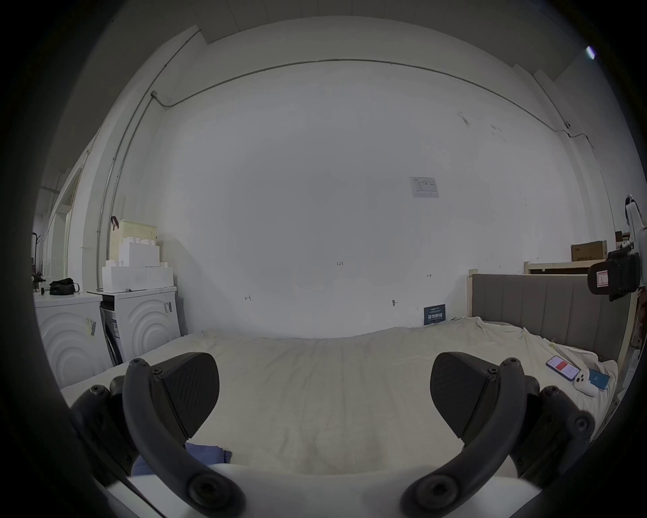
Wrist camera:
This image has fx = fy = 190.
Estimate how far the spot at 426,353 lies from the spot at 333,186 in the physical scene. In metres, please.
Answer: Approximately 1.137 m.
which is nearer, the spot at 364,268 or the spot at 302,404
Answer: The spot at 302,404 is in front.
From the camera, how far is the spot at 432,245? In metres, please.
Answer: It's roughly 1.188 m from the lens.
